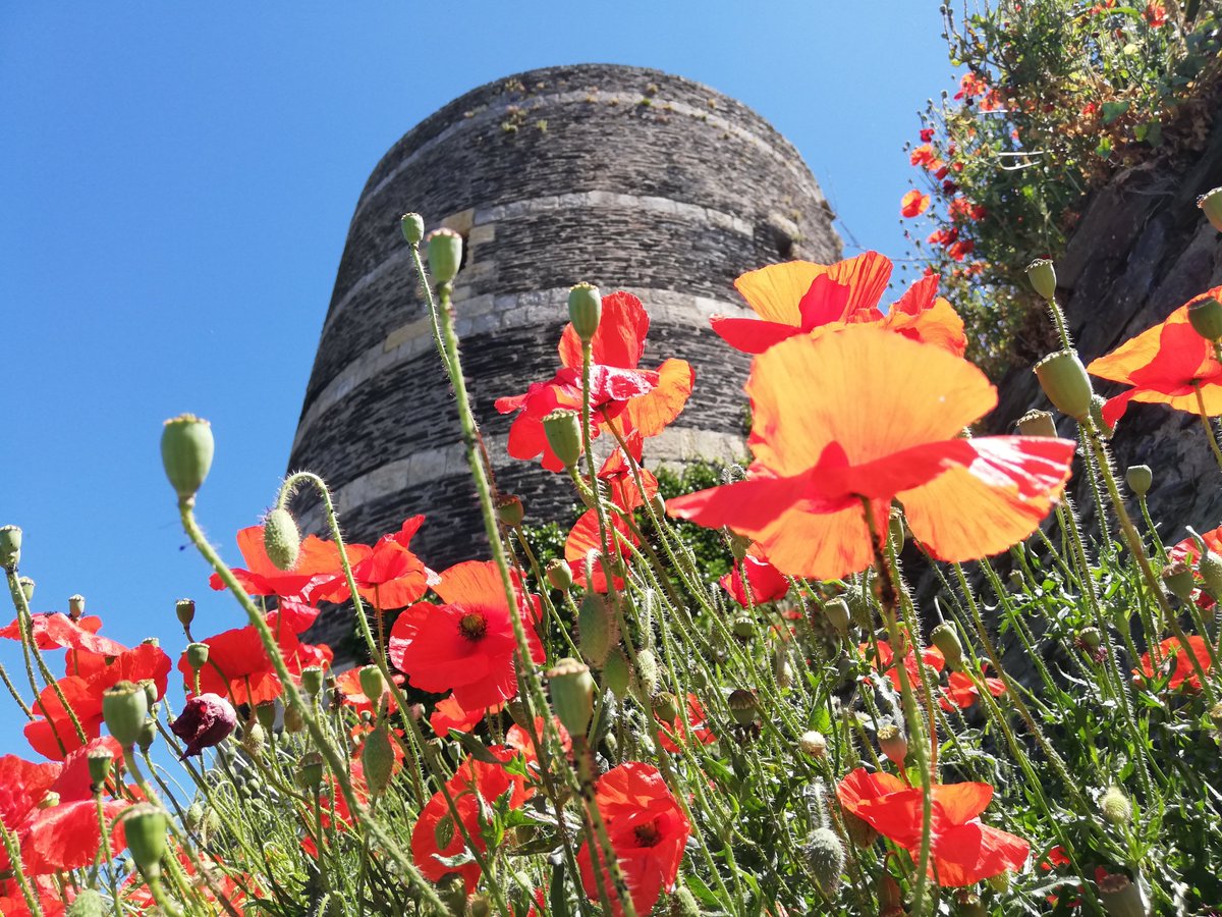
what is distance of the red poppy flower @ (876,454) to the camera
[1] 0.223 meters
[2] 0.368 meters
[3] 0.135 meters
[4] 0.082 meters
1
Determine the physical width of the green seed pod @ (187,453).
0.009 meters
Report the longest visible dimension of the red poppy flower @ (876,454).
[1] 0.296 meters
[2] 0.586 meters
[3] 0.076 meters
[4] 0.150 meters
3
